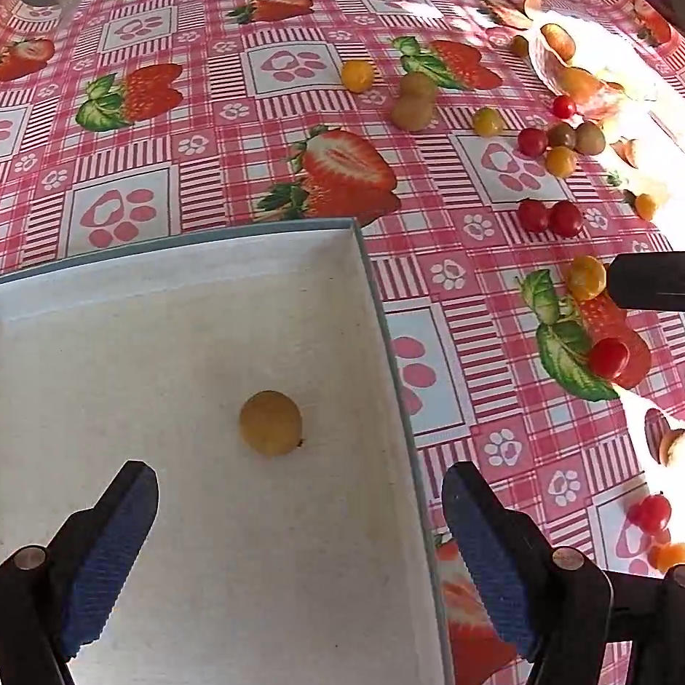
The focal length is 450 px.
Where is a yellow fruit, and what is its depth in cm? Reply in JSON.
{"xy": [268, 420], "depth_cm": 17.4}
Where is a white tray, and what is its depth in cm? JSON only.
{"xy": [276, 627], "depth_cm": 16.3}
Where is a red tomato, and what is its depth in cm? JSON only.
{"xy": [531, 212], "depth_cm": 22.7}
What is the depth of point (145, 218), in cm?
24.0
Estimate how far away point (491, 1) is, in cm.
35.5
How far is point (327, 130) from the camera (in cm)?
26.3
